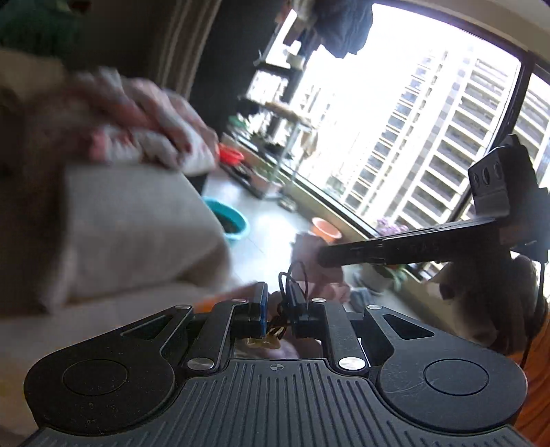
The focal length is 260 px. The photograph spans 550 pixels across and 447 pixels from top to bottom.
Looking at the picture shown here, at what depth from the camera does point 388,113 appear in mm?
2000

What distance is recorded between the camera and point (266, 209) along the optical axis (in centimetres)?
216.3

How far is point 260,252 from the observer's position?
162.5cm

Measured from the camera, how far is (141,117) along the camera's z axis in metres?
0.409

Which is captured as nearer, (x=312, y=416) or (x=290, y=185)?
(x=312, y=416)

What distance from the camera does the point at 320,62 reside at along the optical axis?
214.6 cm

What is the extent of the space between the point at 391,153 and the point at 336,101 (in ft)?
2.367

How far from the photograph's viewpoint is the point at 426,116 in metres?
1.867

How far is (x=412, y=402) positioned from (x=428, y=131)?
2465 millimetres

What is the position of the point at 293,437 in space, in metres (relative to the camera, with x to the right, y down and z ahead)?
(0.004, 0.042, 0.038)

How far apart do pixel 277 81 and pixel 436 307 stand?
2693 mm

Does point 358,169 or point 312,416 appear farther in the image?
point 358,169

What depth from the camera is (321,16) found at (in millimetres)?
1224

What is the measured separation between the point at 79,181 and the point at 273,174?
1923 mm

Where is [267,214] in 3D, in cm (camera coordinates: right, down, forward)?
(-6.2, -9.4, 209.6)

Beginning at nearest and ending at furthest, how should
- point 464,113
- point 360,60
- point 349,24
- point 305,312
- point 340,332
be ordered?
1. point 340,332
2. point 305,312
3. point 349,24
4. point 464,113
5. point 360,60

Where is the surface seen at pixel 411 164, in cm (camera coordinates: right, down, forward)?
(124.4, -56.3, 206.7)

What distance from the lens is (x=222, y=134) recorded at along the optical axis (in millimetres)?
982

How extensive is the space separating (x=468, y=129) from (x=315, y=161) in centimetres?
153.6

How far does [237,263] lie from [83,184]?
116.5cm

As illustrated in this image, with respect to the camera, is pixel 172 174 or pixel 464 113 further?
pixel 464 113

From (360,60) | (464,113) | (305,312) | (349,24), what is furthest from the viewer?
(360,60)

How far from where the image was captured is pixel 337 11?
1.196m
